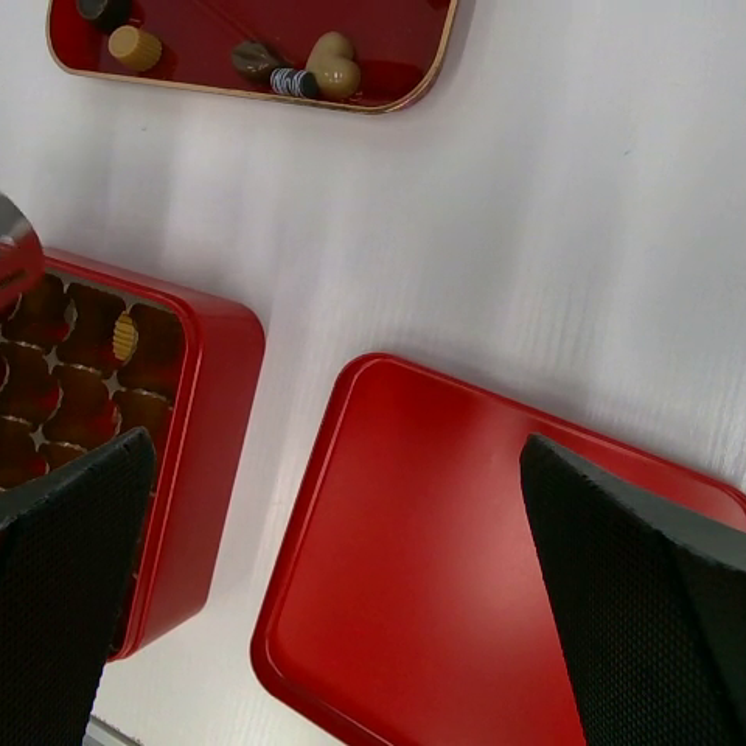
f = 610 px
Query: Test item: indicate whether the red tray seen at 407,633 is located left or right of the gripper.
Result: To center on the red tray seen at 407,633, the arm must translate right.
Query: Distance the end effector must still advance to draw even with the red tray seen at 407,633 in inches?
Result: The axial distance from the jaws to the red tray seen at 407,633 is 0.3 in.
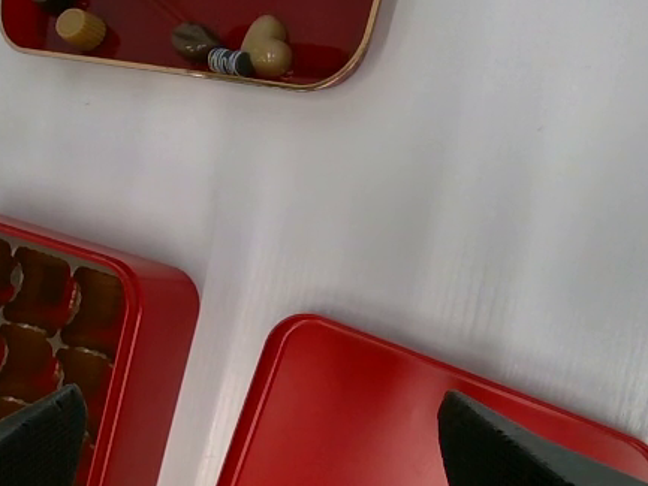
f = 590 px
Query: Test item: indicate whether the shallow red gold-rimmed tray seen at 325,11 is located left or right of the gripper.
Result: To center on the shallow red gold-rimmed tray seen at 325,11, the arm must translate right.
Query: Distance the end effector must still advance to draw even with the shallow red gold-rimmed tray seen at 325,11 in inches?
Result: The axial distance from the jaws to the shallow red gold-rimmed tray seen at 325,11 is 8.8 in.
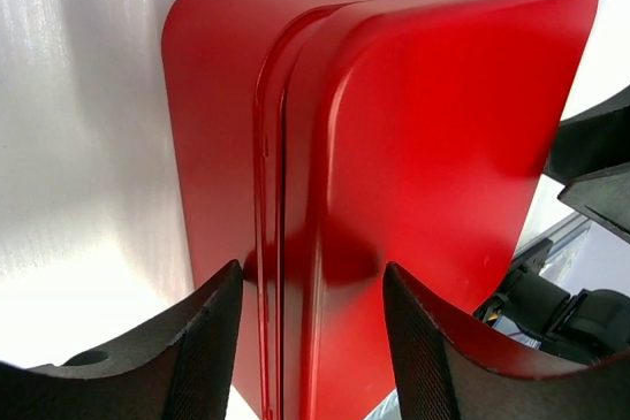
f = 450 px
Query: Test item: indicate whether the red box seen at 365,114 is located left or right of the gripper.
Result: To center on the red box, the arm must translate right.
